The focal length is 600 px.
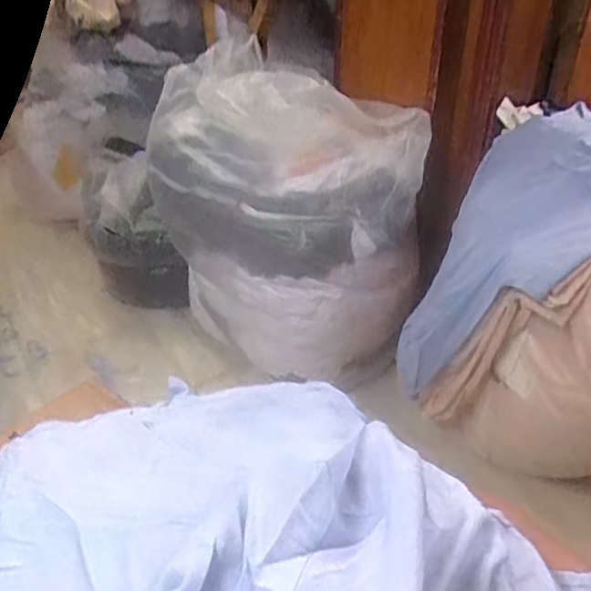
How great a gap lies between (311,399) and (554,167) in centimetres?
76.0

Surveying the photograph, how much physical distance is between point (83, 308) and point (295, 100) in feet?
2.809

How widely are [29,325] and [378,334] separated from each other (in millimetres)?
884

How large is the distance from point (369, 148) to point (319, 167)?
111mm

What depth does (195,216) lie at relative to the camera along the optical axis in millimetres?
1213

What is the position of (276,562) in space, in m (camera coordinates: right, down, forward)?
(-0.010, 0.136, 0.304)

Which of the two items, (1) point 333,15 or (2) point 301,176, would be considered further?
(1) point 333,15

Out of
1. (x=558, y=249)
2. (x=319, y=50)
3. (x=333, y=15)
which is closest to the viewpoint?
(x=558, y=249)

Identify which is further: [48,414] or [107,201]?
[107,201]

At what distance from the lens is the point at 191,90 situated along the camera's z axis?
1.143 m

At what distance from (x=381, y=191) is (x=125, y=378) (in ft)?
2.396

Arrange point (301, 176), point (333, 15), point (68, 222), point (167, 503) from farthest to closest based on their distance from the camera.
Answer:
point (68, 222) > point (333, 15) > point (301, 176) > point (167, 503)

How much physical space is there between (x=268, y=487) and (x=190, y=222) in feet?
3.075

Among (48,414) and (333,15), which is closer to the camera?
(48,414)

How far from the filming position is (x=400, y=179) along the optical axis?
1.103 meters

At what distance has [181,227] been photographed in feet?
4.168

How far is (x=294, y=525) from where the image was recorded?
32.2cm

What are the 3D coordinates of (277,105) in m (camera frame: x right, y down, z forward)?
(-0.031, -0.332, 1.042)

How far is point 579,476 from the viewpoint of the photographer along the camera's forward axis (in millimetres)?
1109

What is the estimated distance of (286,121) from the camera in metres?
1.058

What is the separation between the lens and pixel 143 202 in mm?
1469

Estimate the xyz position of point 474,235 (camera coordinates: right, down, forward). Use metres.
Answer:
(0.299, -0.100, 0.996)

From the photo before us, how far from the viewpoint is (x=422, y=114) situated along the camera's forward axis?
1084 mm
